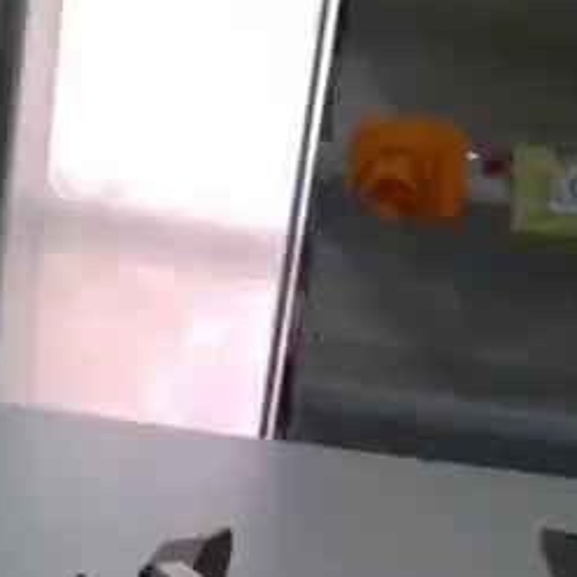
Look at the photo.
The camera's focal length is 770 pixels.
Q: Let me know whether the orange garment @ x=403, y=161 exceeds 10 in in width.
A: No
